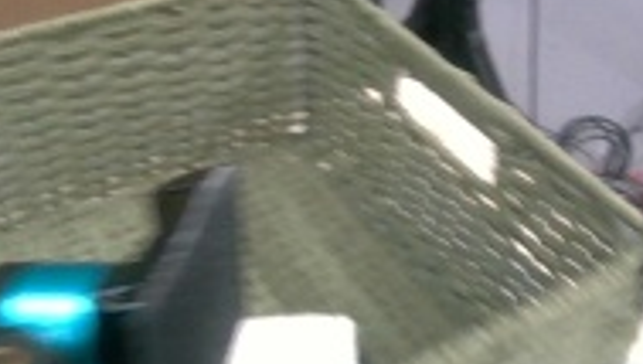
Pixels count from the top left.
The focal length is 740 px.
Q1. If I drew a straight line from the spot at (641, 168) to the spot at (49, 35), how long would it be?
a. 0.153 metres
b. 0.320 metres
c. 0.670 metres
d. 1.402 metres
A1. d.

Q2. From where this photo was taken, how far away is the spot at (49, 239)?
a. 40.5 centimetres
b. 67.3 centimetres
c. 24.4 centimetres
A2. a.

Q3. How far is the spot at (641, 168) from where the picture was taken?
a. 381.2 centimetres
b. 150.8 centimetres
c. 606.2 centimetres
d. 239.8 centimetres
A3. b.

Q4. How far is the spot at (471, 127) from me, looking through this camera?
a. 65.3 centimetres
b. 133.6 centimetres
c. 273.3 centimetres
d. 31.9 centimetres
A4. d.

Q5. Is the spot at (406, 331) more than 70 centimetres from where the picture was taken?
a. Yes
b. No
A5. b.

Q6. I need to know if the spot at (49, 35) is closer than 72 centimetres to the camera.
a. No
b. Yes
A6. b.

